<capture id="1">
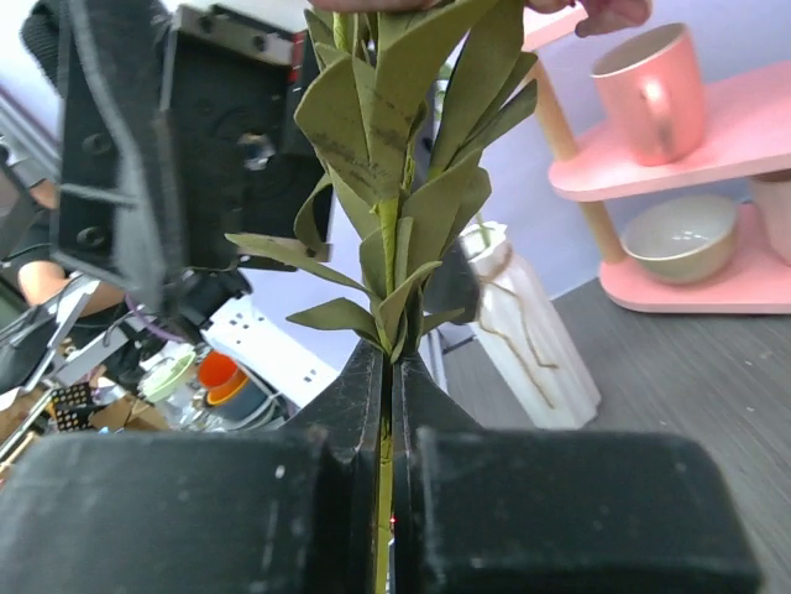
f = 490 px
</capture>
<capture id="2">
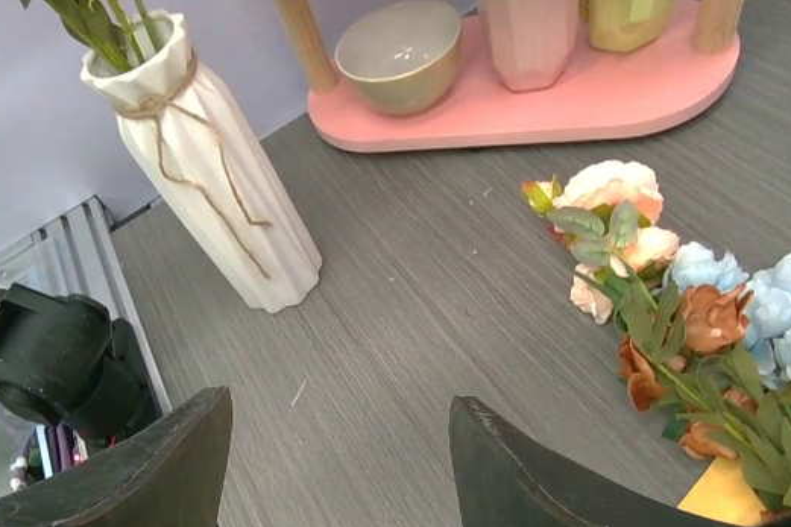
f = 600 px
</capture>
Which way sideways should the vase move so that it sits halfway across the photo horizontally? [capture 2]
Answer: right
